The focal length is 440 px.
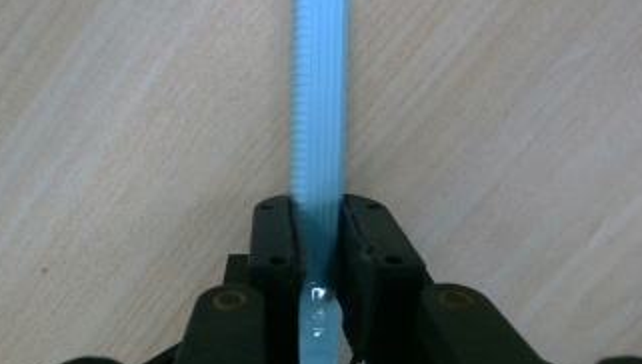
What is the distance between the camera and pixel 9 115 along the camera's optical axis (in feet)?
0.328

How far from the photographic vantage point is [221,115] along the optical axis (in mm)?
105

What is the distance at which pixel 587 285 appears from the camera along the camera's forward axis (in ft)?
0.392

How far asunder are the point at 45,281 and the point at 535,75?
0.439 feet

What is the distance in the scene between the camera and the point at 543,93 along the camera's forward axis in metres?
0.112

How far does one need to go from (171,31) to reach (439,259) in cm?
8.8

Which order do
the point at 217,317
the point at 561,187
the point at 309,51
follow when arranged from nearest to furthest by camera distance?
1. the point at 217,317
2. the point at 309,51
3. the point at 561,187

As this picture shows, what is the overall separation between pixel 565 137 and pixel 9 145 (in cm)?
13.8

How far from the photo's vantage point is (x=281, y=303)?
0.070 metres

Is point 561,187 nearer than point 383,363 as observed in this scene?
No

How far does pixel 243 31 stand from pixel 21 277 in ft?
0.278

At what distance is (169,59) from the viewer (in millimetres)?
102

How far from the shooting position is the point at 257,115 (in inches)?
4.17

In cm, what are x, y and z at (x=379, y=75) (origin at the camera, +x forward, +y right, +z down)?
(10.8, 1.4, -2.6)

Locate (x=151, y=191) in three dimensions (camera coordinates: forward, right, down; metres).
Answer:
(0.106, -0.043, 0.002)

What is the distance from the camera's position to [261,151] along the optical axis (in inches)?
4.22

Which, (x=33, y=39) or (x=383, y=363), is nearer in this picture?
(x=383, y=363)

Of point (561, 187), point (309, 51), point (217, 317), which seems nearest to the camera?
point (217, 317)

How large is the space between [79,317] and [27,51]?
6.8cm

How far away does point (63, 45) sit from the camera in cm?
10.0

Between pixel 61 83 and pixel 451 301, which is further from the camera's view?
pixel 61 83

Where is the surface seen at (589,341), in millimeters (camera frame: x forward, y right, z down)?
(122, 72, 43)
